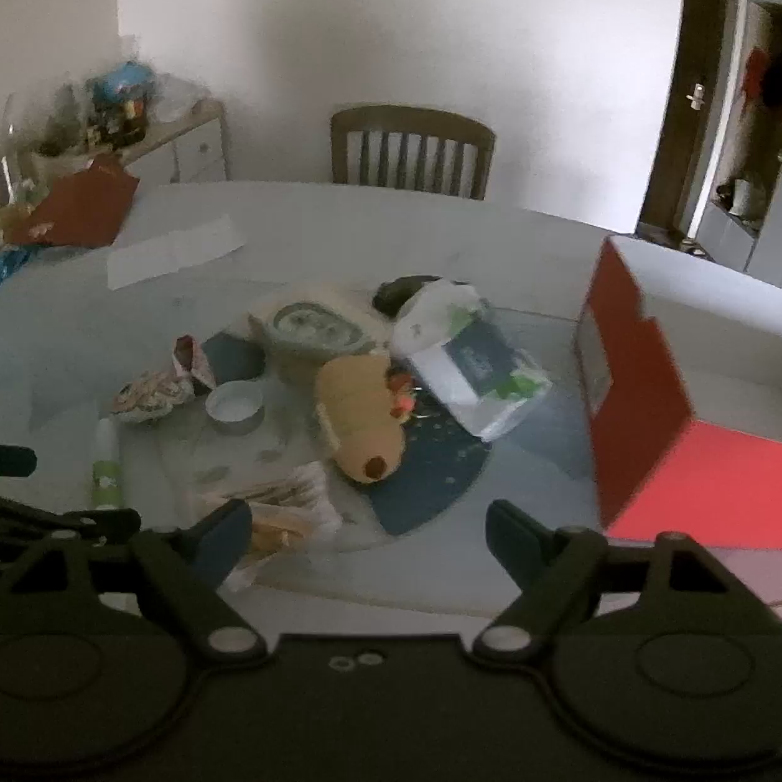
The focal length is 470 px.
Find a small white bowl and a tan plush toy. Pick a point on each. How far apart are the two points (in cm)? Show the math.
Small white bowl: pixel (236, 406), depth ~ 31.2 cm
Tan plush toy: pixel (363, 415), depth ~ 26.1 cm
Offset across the image ~ 8.9 cm
Depth offset = 31.2 - 26.1 = 5.1 cm
Total distance = sqrt(offset across the image**2 + depth offset**2) = sqrt(8.9**2 + 5.1**2) = 10.3 cm
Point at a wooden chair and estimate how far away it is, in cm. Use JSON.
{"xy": [413, 148], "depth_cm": 116.9}
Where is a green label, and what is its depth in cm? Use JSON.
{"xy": [106, 465], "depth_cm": 27.8}
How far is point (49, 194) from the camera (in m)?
0.55
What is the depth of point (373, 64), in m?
1.02
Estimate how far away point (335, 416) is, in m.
0.26
